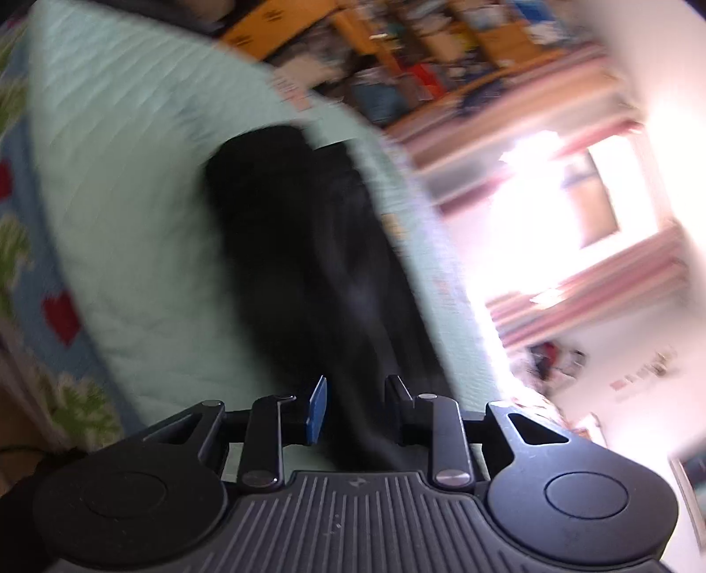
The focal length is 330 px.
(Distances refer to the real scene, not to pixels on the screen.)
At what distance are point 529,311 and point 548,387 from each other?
2.296ft

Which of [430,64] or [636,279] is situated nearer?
[430,64]

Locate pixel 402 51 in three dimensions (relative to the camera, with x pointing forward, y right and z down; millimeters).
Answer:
(1764, 318, -1748)

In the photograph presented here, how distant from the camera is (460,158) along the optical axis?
217.7 centimetres

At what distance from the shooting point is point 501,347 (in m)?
2.600

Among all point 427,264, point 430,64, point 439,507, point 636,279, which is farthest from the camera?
point 636,279

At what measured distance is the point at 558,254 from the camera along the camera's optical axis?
7.890 feet

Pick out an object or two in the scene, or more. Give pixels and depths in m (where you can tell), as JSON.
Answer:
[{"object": "black trousers", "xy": [309, 265]}, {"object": "pale green quilt", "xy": [133, 199], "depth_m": 0.131}]

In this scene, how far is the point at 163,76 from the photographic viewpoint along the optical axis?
171mm

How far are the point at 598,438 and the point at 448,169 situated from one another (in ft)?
7.309

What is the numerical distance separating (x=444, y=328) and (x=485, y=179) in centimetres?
198.8

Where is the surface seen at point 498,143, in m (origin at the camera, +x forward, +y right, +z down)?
(2.081, 1.058, -1.193)

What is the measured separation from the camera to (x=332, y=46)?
1.629 m

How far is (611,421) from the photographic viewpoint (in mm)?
1732

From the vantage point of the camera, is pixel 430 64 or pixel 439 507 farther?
pixel 430 64

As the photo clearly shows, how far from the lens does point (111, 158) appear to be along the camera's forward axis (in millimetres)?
120

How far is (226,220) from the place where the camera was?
195mm

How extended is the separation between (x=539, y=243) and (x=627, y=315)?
1.167 metres
